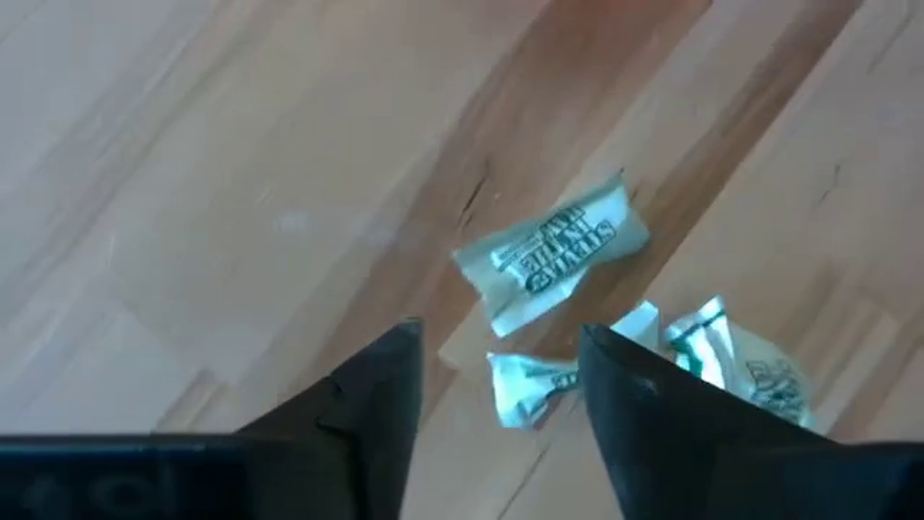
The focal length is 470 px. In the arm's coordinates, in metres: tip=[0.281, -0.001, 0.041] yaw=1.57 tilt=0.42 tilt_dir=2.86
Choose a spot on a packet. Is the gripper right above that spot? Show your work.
Packet: pixel (524, 266)
Going straight down, the gripper lands at: (479, 330)
Offset right in the picture: about 0.013 m
Offset up in the picture: about 0.021 m
Picture right, in the arm's axes = (cos(yaw), sin(yaw)) = (cos(1.57), sin(1.57)) = (0.001, 1.000)
Picture up, in the arm's axes = (-sin(yaw), cos(yaw)) = (-1.000, 0.001)
Move = offset right * picture right + offset up * picture up = 0.013 * (0.001, 1.000) + 0.021 * (-1.000, 0.001) = (-0.021, 0.013) m
Target = tip + move = (0.281, -0.001) + (-0.021, 0.013) = (0.260, 0.012) m
Distance to move = sqrt((-0.021)^2 + 0.013^2) = 0.025 m
Lined up (within 0.02 m)? 0.025 >= 0.02, so no
